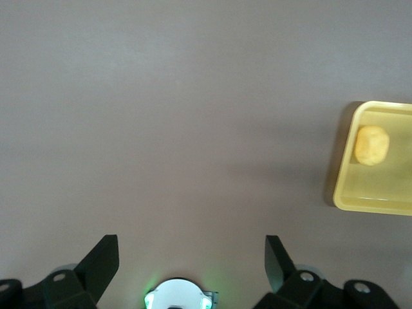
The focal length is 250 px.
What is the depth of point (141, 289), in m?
0.70
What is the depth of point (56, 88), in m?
0.56
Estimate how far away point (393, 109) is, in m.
0.54
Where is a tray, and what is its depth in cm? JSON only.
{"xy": [341, 192], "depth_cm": 59.7}
